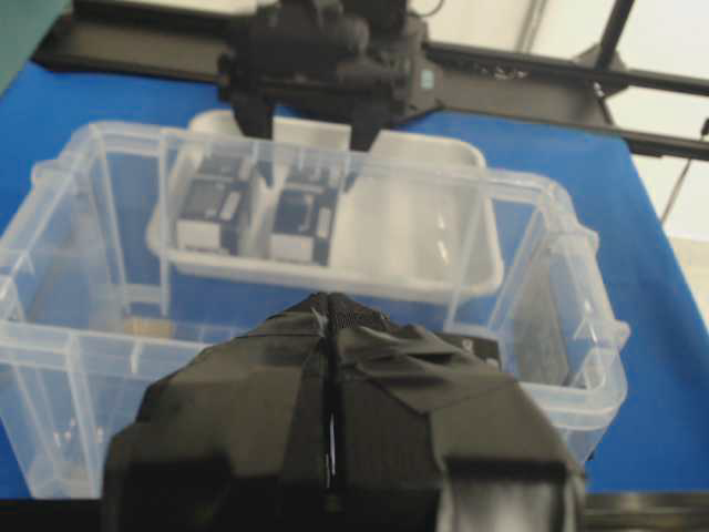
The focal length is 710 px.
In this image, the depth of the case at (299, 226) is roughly 54 cm.
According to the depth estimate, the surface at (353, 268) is 56 cm from the camera.
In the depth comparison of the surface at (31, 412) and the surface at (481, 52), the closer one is the surface at (31, 412).
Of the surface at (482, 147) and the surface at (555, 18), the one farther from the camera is the surface at (555, 18).
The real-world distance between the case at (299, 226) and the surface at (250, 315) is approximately 9 cm.
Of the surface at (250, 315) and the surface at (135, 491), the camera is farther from the surface at (250, 315).
